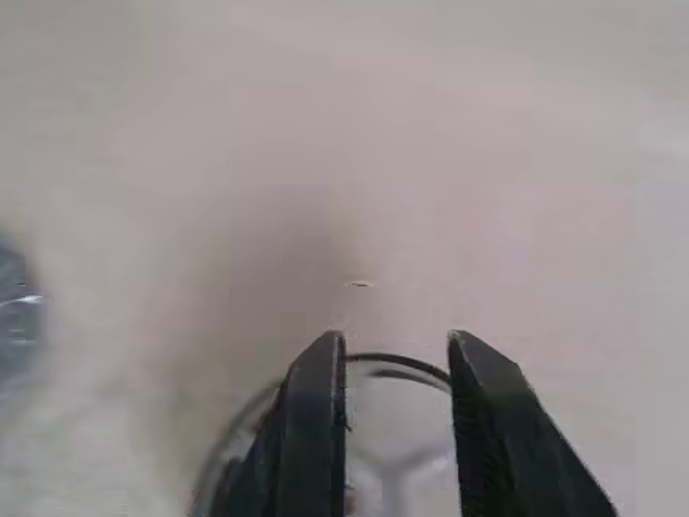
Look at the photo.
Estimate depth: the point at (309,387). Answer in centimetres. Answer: 8.2
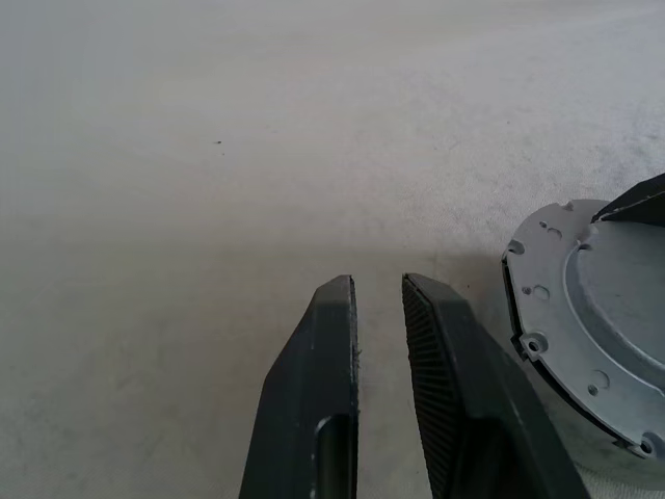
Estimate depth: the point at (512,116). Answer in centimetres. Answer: 24.4
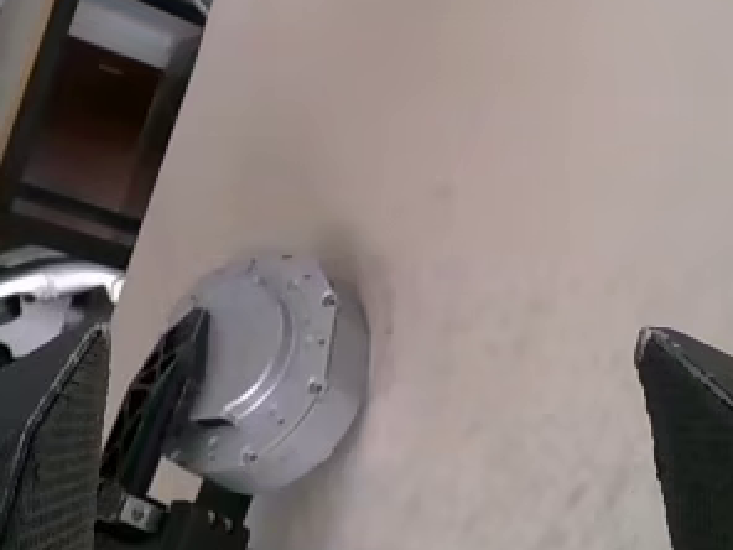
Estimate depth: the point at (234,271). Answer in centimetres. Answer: 39.0
